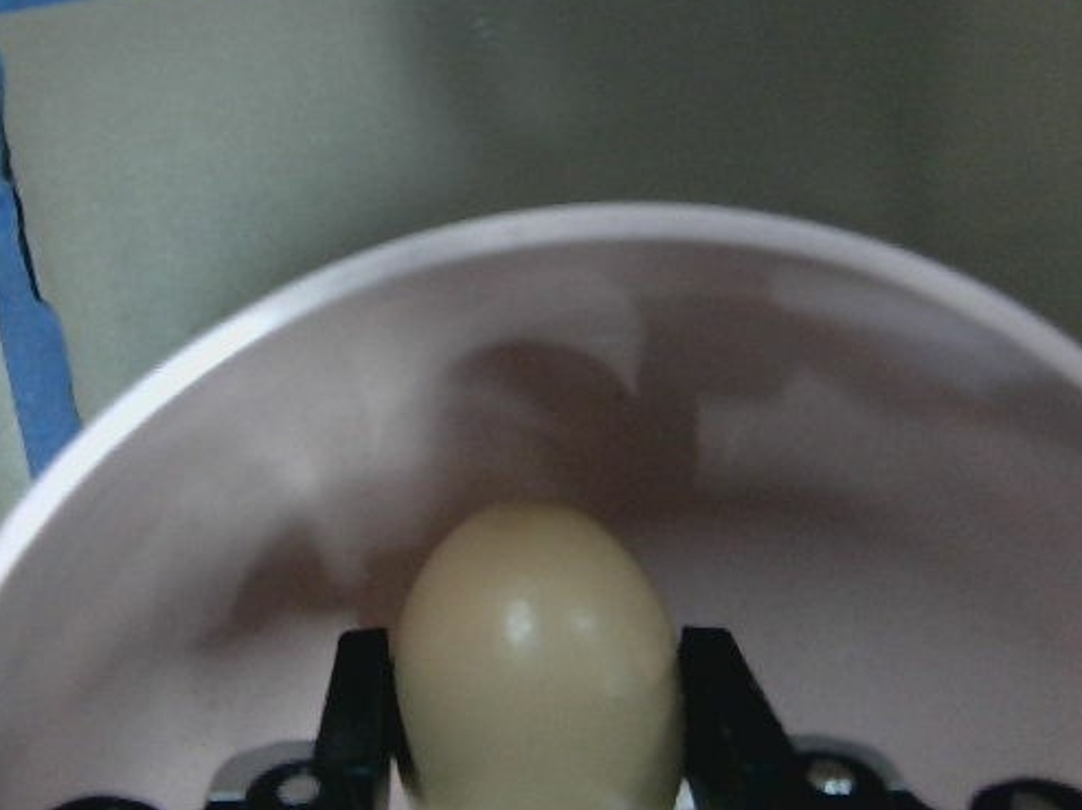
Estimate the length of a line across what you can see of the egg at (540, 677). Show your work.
Physical size ≈ 3.9 cm
Opposite edges: (396, 677), (677, 677)
Size in the image = 677 - 396 = 281 px
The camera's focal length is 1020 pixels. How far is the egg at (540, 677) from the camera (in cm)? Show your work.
Distance = focal length * physical size / size in the image = 1020 * 3.9 / 281 = 14.2 cm
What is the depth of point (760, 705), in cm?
12.7
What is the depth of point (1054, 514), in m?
0.119
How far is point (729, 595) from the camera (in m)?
0.164
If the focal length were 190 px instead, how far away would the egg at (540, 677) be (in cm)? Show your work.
Distance = focal length * physical size / size in the image = 190 * 3.9 / 281 = 2.6 cm
